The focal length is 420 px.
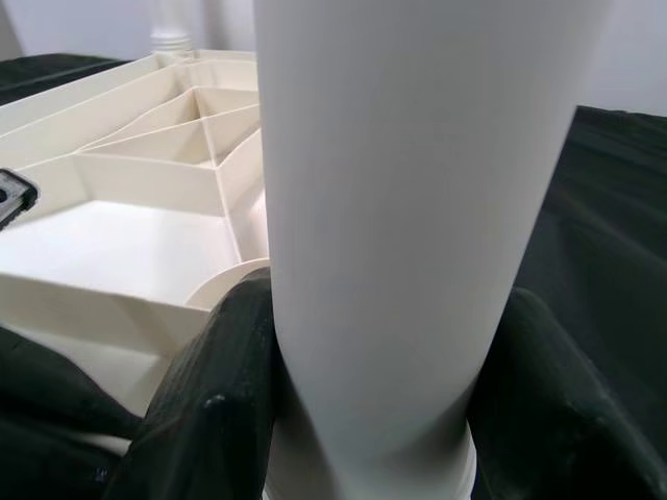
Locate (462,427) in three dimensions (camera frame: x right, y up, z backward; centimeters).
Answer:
(2.2, -3.0, -6.9)

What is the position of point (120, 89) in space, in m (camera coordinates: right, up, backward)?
(-0.203, 0.150, -0.401)

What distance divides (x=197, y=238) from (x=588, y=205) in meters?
0.291

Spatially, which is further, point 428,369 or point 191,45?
point 191,45

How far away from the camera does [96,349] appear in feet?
0.616

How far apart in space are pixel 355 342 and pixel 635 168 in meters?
0.438

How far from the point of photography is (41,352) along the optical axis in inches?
4.84

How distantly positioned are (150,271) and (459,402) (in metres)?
0.214

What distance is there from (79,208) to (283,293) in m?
0.285

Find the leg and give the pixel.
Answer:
[417,208]

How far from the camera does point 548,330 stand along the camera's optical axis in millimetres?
64

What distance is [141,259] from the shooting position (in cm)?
24.8

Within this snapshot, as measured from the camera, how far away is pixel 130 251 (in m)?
0.254

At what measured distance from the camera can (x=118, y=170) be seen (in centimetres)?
29.4

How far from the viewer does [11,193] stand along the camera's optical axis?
12.8 cm

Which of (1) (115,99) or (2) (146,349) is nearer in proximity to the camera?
(2) (146,349)

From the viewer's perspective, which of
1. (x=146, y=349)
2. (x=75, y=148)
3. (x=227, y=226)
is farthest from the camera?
(x=75, y=148)

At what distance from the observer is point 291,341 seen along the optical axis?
6.2 centimetres
